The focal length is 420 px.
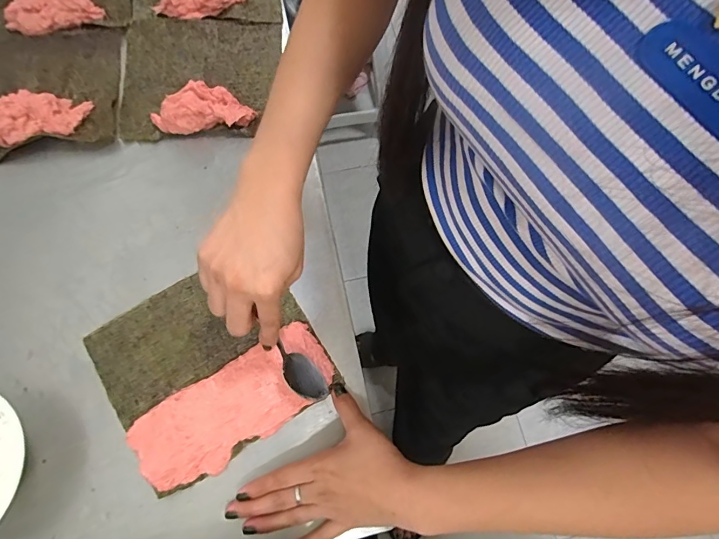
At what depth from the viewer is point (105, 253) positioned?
46.5 centimetres

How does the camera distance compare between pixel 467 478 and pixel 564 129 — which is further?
pixel 467 478

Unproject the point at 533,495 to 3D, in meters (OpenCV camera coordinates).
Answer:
(0.118, 0.153, 0.287)

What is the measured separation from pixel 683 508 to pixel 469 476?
127 mm

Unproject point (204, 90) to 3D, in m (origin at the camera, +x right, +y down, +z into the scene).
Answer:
(-0.185, -0.215, 0.506)

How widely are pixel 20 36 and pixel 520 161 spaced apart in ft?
2.275

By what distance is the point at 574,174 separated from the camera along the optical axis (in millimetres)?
162

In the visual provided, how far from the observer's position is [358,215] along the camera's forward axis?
53.53 inches

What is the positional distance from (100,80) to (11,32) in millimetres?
149

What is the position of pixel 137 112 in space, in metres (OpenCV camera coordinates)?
(-0.277, -0.196, 0.529)

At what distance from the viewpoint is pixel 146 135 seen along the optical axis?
51.5 centimetres

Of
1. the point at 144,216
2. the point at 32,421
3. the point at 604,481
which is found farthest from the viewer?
the point at 144,216

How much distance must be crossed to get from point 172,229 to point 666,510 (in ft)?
1.619

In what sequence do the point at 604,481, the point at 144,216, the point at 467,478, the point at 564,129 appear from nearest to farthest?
1. the point at 564,129
2. the point at 604,481
3. the point at 467,478
4. the point at 144,216

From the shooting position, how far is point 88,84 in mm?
540

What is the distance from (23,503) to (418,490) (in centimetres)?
35.1

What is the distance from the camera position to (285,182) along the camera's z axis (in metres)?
0.320

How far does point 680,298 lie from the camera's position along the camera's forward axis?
14.9 cm

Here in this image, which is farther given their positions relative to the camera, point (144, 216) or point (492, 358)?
point (144, 216)

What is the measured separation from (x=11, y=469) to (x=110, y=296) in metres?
0.172

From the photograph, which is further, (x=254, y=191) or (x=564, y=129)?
(x=254, y=191)

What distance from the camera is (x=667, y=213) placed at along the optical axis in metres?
0.143

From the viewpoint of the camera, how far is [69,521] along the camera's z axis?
1.222 ft
